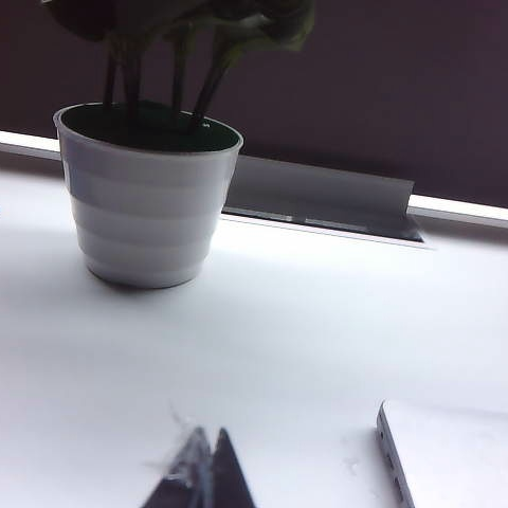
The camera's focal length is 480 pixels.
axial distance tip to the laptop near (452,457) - 130 mm
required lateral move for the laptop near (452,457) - Right
